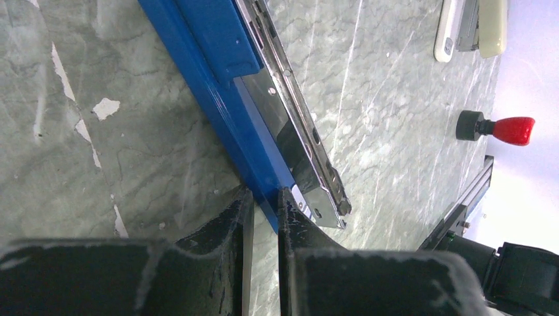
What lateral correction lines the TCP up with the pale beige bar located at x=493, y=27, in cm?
19.2 cm right.
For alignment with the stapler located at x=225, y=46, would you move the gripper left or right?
Left.
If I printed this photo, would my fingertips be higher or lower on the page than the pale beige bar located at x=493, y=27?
Lower.
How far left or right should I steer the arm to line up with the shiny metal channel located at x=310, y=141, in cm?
2.0 cm right.
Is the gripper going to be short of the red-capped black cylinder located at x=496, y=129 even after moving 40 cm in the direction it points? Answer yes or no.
No.
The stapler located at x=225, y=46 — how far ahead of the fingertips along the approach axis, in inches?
0.6 in.
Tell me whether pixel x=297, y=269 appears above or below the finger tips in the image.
Below.
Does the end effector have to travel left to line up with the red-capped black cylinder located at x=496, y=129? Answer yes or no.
No.
